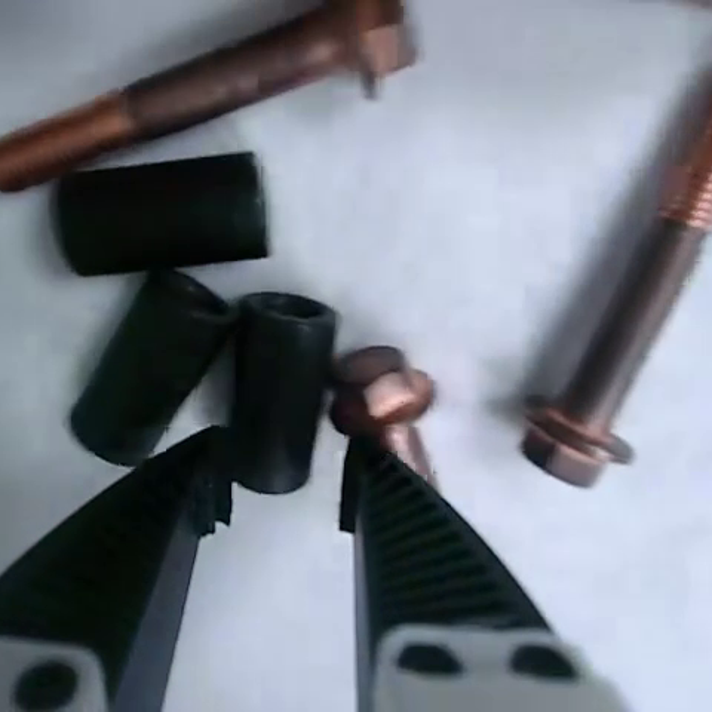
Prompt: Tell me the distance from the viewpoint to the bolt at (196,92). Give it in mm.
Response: 117mm

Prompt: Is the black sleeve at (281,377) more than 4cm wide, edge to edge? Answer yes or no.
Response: no

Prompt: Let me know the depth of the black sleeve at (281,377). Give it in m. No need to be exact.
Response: 0.13m

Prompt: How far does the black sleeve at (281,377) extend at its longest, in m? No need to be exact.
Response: 0.04m

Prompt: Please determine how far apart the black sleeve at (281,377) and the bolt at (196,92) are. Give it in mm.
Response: 54mm

